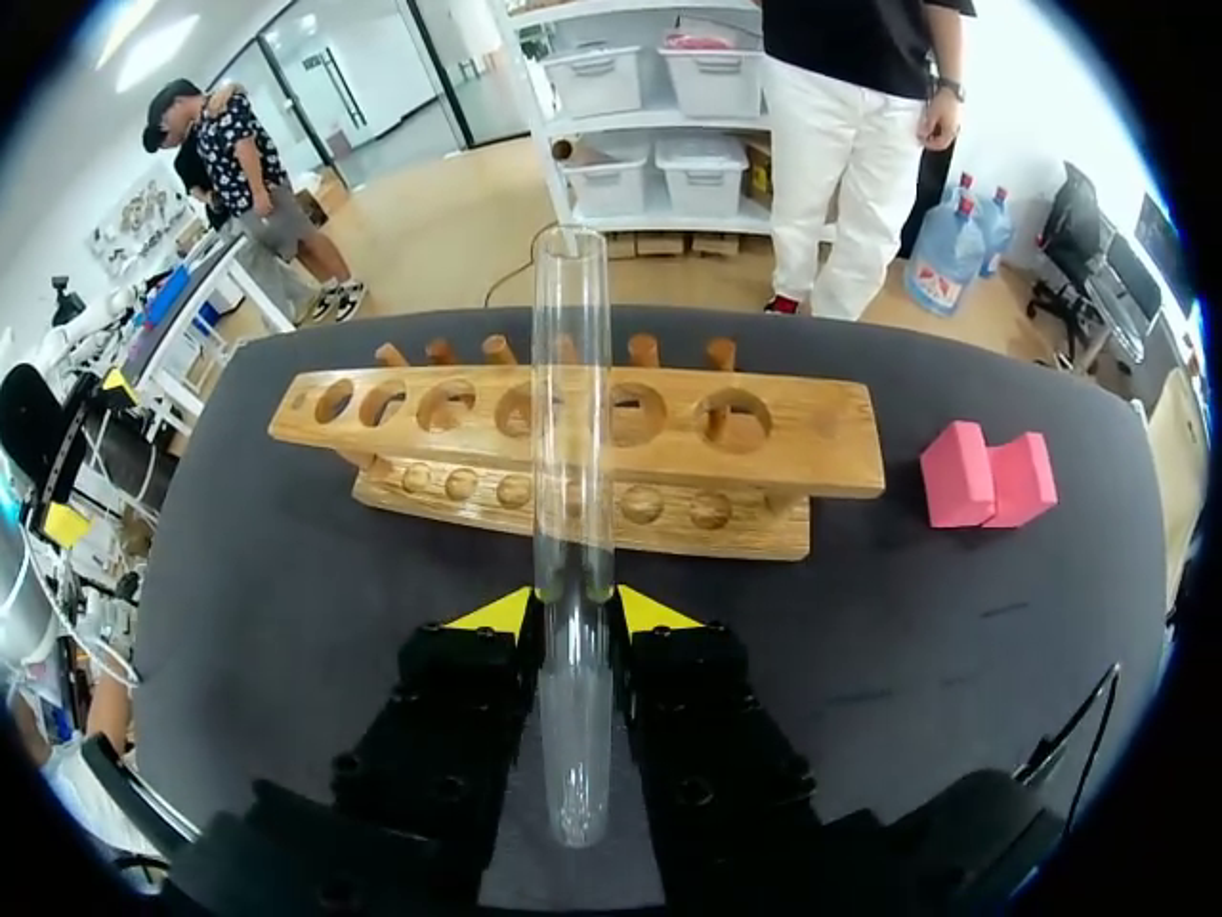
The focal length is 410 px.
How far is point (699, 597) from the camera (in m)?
0.162
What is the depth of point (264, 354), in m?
0.337
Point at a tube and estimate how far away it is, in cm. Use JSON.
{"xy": [569, 344], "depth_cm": 10.8}
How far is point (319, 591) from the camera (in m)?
0.195
